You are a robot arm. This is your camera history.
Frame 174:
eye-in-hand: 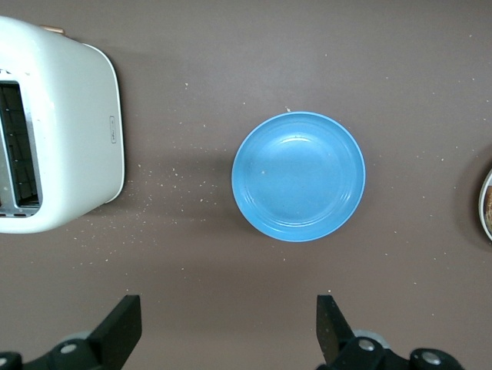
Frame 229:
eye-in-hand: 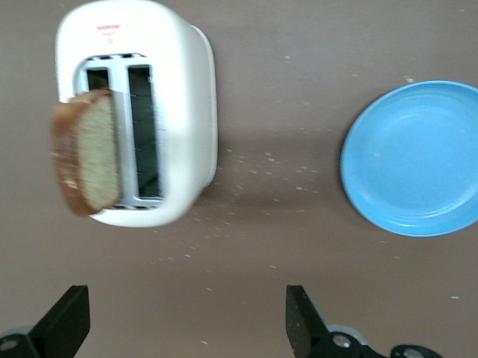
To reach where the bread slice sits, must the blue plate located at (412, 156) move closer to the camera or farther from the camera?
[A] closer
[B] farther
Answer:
A
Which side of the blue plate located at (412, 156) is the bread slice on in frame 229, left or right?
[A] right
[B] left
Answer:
B
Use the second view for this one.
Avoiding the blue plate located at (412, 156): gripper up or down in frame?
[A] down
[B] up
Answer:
A
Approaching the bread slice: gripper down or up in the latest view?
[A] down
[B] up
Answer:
B
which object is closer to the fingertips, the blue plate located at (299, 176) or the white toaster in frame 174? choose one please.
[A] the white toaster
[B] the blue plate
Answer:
A
